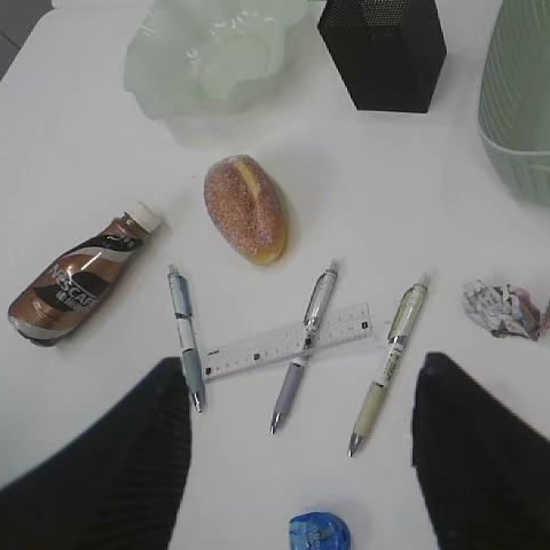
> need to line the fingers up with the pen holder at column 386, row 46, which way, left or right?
right
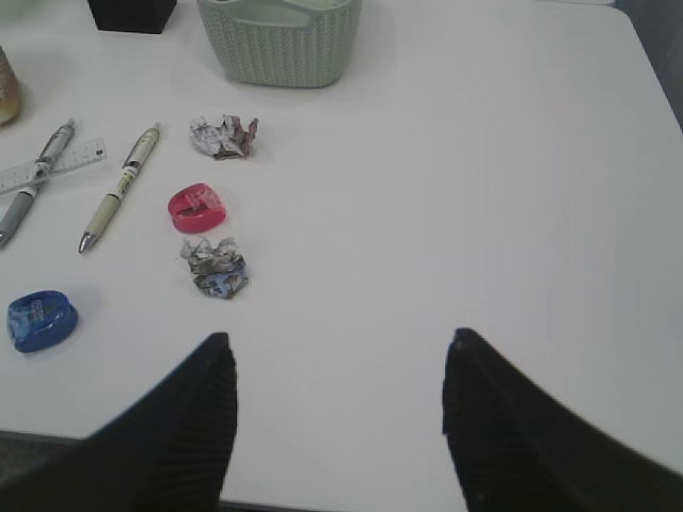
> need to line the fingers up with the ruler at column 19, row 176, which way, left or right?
left
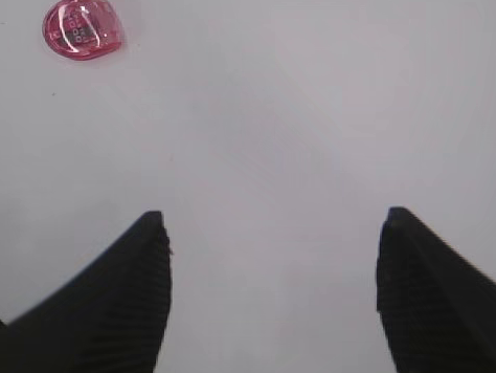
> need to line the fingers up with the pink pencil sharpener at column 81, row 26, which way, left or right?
left
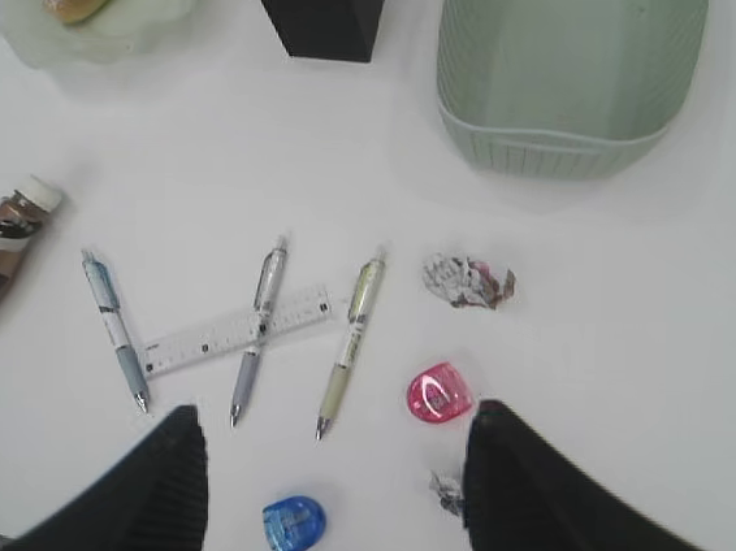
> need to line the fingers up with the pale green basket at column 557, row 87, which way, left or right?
right
